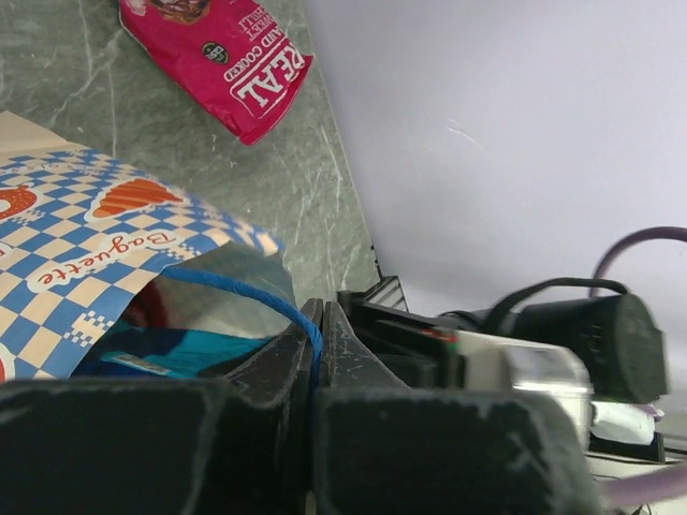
[INFO] nearer to lens (the spot at pixel [647, 247] / the spot at pixel [381, 41]): the spot at pixel [647, 247]
[INFO] spatial distance the spot at pixel [457, 197] to the spot at pixel [381, 41]: 12 in
[INFO] farther from lens, the spot at pixel [452, 89] or the spot at pixel [163, 85]: the spot at pixel [452, 89]
[INFO] distance from camera to the spot at pixel [457, 197]: 29 in
